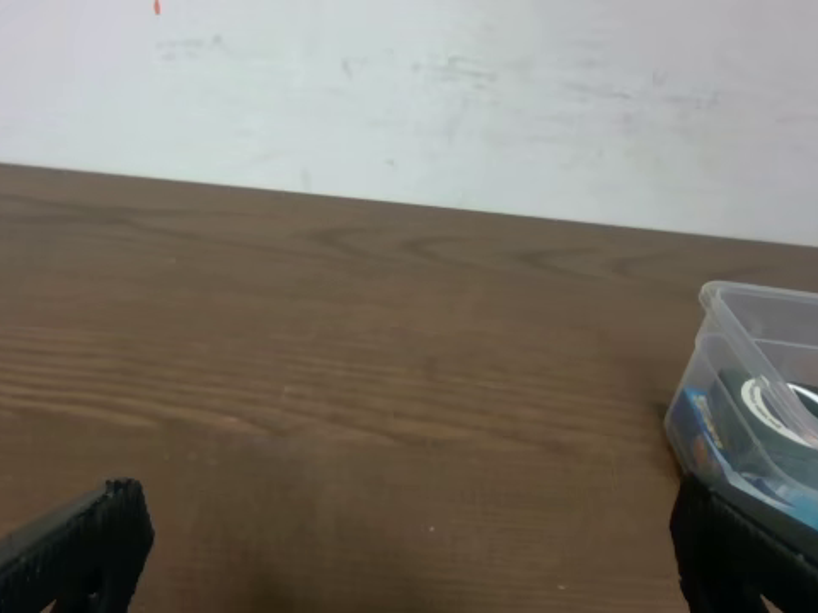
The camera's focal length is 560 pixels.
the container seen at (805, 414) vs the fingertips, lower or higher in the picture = higher
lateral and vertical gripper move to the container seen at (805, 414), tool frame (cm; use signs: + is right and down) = [17.8, 7.5]
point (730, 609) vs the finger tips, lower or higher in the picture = lower
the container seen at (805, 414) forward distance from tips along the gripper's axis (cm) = 12.4
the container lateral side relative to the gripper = right
